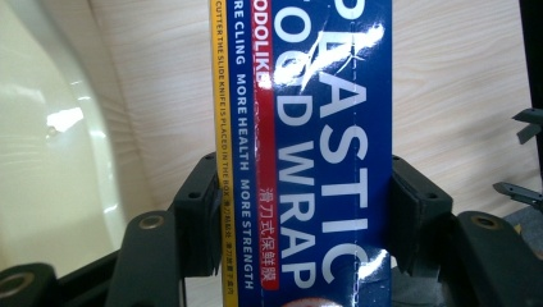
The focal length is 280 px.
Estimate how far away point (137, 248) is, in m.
0.058
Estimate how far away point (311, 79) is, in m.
0.080
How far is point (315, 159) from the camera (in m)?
0.082
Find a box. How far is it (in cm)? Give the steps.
Pixel: (302, 51)
Endpoints: (218, 153), (391, 153)
Size in the image = 391 − 218 = 173 px
Real size ≈ 5.2 cm
Distance = focal length × real size / size in the image = 280 × 5.2 / 173 = 8.4 cm
